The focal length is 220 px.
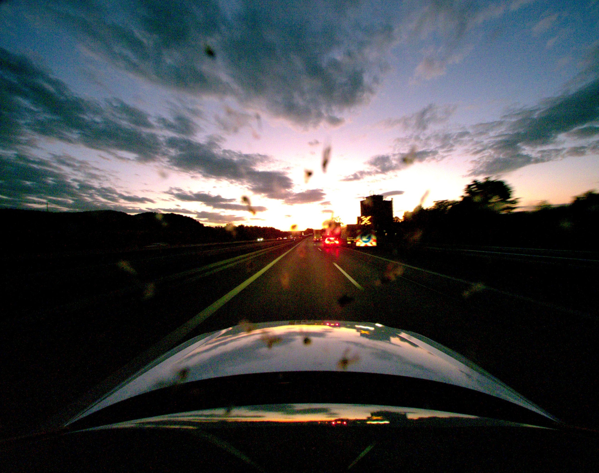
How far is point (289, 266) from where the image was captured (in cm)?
1172

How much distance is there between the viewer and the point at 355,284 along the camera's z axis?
708 centimetres

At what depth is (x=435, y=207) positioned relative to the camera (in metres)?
60.4

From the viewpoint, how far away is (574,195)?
151 feet

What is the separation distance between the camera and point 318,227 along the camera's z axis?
249 ft

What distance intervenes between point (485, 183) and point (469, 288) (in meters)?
47.8

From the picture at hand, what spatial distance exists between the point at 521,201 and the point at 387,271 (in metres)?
45.1

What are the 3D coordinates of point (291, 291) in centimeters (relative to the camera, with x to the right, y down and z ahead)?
(-34, 156, 631)

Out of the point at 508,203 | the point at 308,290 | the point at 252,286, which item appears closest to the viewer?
the point at 308,290

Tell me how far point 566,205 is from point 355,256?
68632 millimetres

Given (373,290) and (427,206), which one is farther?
(427,206)

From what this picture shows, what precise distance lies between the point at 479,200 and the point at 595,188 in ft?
86.5

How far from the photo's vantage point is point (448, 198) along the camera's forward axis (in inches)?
2360

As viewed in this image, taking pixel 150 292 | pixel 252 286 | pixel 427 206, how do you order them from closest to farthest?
pixel 150 292 < pixel 252 286 < pixel 427 206

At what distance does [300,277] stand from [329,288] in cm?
192

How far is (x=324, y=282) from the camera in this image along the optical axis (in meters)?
7.48

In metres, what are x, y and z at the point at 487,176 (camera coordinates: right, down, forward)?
(35.10, -11.11, 42.87)

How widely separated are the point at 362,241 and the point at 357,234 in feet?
3.58

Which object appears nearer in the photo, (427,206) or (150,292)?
(150,292)

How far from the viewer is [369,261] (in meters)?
13.7

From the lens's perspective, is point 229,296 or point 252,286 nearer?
point 229,296

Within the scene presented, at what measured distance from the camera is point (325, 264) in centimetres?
1242

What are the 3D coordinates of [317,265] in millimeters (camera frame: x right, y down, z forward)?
(758, 1602, 12011)
